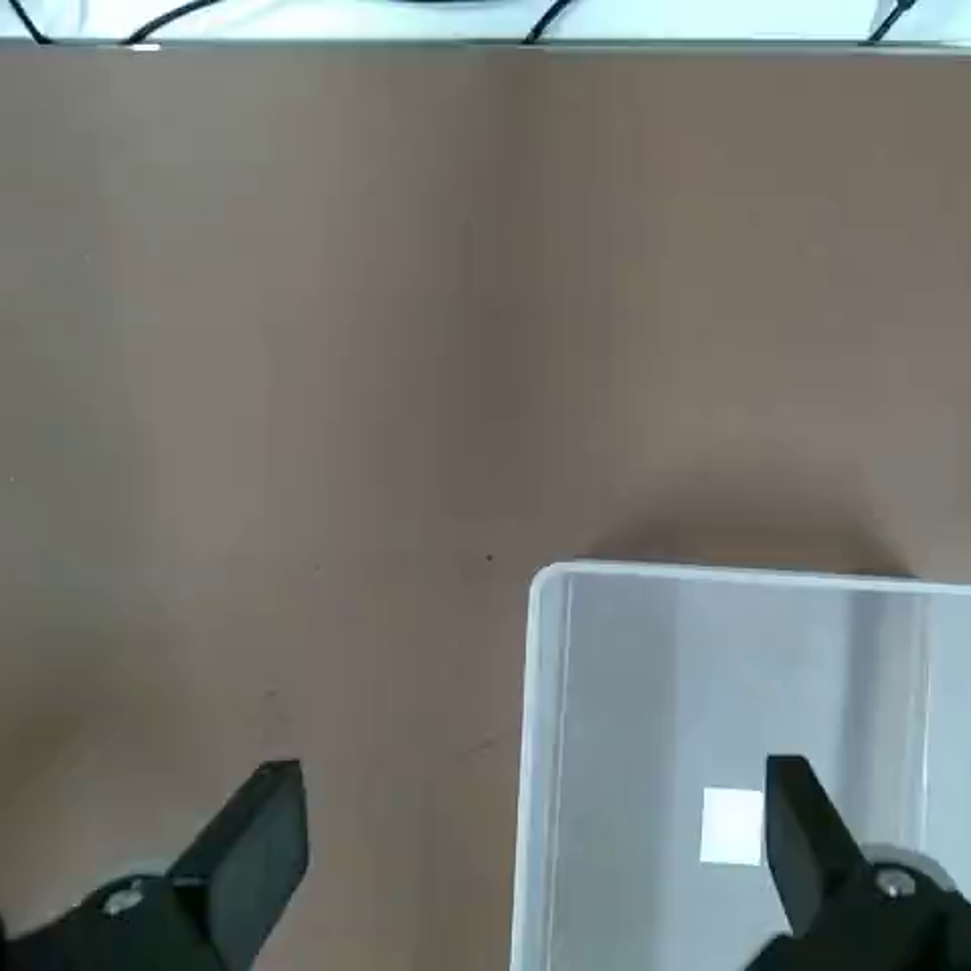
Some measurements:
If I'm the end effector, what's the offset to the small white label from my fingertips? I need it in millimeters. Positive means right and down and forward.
[+95, +170, +289]
